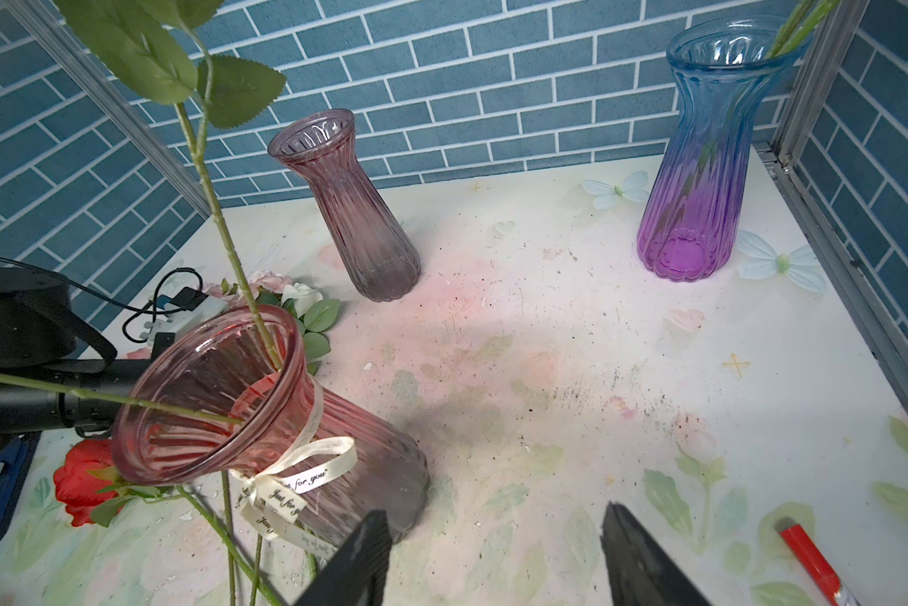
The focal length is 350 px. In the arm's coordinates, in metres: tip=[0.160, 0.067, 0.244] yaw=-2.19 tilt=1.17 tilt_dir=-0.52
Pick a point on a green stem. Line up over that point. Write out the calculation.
Green stem: at (199, 417)
Spot straight below the gripper: (556, 595)
Gap right in the picture ~ -0.187 m
Gap up in the picture ~ 0.072 m
Picture right, in the arm's axes = (cos(yaw), sin(yaw)) = (cos(-2.19), sin(-2.19)) = (-0.580, -0.814)
Picture up, in the arm's axes = (-sin(yaw), cos(yaw)) = (0.814, -0.580)
Move = gap right * picture right + gap up * picture up = -0.187 * (-0.580, -0.814) + 0.072 * (0.814, -0.580) = (0.167, 0.110) m
Goal = tip + move = (0.160, 0.067) + (0.167, 0.110) = (0.327, 0.177) m
Length of the move = sqrt(0.167**2 + 0.110**2) = 0.200 m
Lined up before moving (within 0.02 m)? 0.200 >= 0.02, so no
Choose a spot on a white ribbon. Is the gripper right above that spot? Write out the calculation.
White ribbon: at (271, 487)
Spot straight below the gripper: (556, 595)
Gap right in the picture ~ -0.136 m
Gap up in the picture ~ 0.037 m
Picture right, in the arm's axes = (cos(yaw), sin(yaw)) = (cos(-2.19), sin(-2.19)) = (-0.580, -0.814)
Picture up, in the arm's axes = (-sin(yaw), cos(yaw)) = (0.814, -0.580)
Move = gap right * picture right + gap up * picture up = -0.136 * (-0.580, -0.814) + 0.037 * (0.814, -0.580) = (0.109, 0.089) m
Goal = tip + move = (0.160, 0.067) + (0.109, 0.089) = (0.269, 0.156) m
Length of the move = sqrt(0.109**2 + 0.089**2) = 0.141 m
Lined up (within 0.02 m)? 0.141 >= 0.02, so no
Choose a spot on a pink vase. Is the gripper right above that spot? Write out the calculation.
Pink vase: at (216, 373)
Spot straight below the gripper: (556, 595)
Gap right in the picture ~ -0.183 m
Gap up in the picture ~ 0.097 m
Picture right, in the arm's axes = (cos(yaw), sin(yaw)) = (cos(-2.19), sin(-2.19)) = (-0.580, -0.814)
Picture up, in the arm's axes = (-sin(yaw), cos(yaw)) = (0.814, -0.580)
Move = gap right * picture right + gap up * picture up = -0.183 * (-0.580, -0.814) + 0.097 * (0.814, -0.580) = (0.185, 0.093) m
Goal = tip + move = (0.160, 0.067) + (0.185, 0.093) = (0.345, 0.160) m
Length of the move = sqrt(0.185**2 + 0.093**2) = 0.207 m
Lined up (within 0.02 m)? 0.207 >= 0.02, so no
